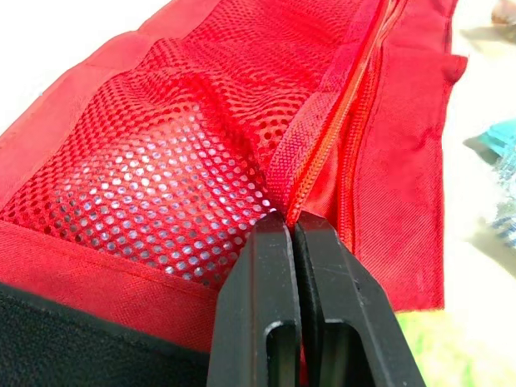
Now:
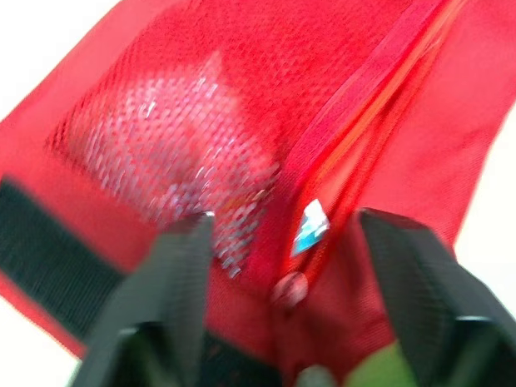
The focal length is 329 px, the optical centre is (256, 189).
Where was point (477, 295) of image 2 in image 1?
on the gripper
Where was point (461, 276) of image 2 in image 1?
on the gripper
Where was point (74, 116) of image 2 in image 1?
moved
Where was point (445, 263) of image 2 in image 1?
on the gripper
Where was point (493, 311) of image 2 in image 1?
on the gripper
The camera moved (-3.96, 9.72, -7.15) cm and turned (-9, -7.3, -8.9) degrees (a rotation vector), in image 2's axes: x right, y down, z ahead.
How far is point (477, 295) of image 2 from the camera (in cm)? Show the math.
In image 1: it moves with the camera, so can't triangulate
Estimated depth: about 6.5 cm
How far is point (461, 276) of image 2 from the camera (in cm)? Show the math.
In image 1: it moves with the camera, so can't triangulate
Estimated depth: about 6.7 cm
